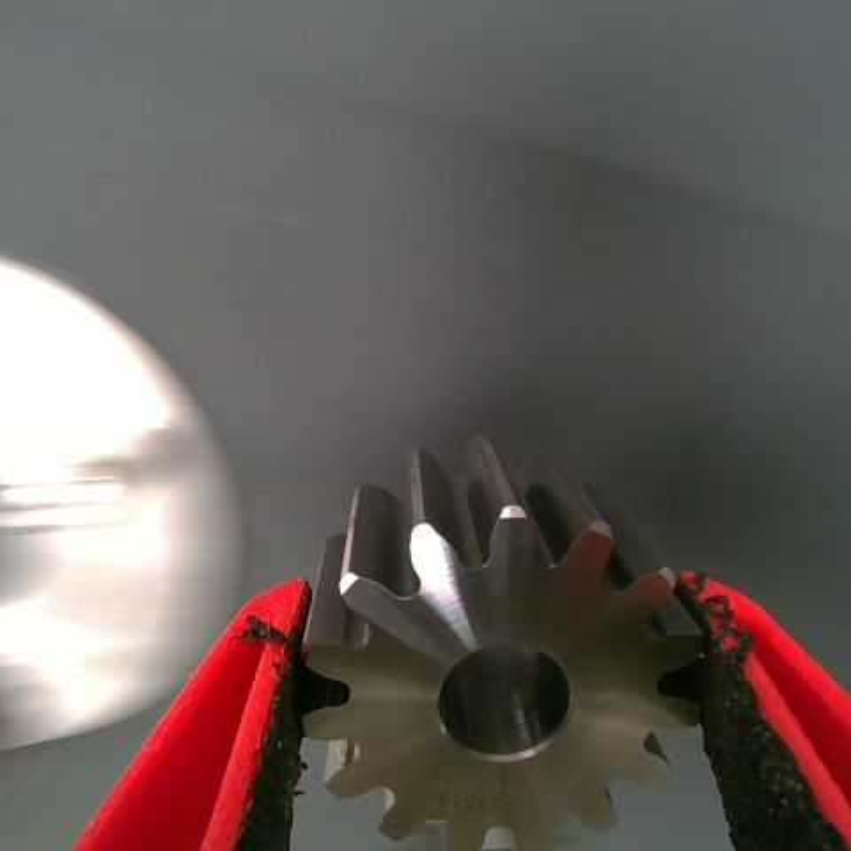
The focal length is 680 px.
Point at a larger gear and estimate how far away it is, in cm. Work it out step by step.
Position in the image: (488, 658)
Endpoints: (305, 641), (699, 649)
Span in pixels = √((699 - 305)² + (649 - 641)²) = 394 px
True span ≈ 4.6 cm
Depth = focal length × true span / span in pixels = 680 × 4.6 / 394 = 7.9 cm
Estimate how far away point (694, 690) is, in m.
0.084
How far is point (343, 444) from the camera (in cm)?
16.2
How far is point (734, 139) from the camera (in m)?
0.157
